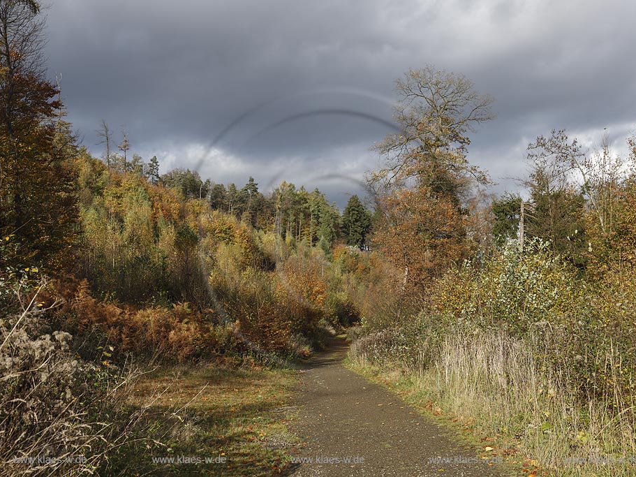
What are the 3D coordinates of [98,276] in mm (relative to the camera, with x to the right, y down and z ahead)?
(-10809, 1897, 22879)

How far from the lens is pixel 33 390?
4.17 m

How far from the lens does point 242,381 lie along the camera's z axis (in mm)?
17207

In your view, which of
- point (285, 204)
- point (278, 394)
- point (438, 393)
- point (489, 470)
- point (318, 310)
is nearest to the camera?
point (489, 470)

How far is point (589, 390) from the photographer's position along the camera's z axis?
6886 mm

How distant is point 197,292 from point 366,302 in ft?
33.8

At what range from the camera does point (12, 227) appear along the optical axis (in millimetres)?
15914

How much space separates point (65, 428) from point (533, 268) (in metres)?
11.0

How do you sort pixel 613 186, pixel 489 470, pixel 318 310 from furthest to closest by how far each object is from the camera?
1. pixel 318 310
2. pixel 613 186
3. pixel 489 470

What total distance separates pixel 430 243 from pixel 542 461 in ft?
63.7

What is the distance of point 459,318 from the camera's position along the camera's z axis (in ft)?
39.4

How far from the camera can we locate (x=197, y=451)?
754 cm

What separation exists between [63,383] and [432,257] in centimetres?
2168

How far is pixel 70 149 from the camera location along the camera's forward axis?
21617 millimetres

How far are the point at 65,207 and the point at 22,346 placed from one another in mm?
16720

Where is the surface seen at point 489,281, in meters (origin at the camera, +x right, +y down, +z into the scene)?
(4.58, 1.16, 12.13)

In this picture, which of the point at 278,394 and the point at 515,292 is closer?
the point at 515,292

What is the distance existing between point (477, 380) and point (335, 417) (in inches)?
132

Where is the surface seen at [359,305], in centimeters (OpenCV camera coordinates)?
(360, 583, 3970)

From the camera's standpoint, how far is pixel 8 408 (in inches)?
165

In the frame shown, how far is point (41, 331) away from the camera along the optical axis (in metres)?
6.58

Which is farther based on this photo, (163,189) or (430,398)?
(163,189)

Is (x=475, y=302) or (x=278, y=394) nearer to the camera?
(x=475, y=302)
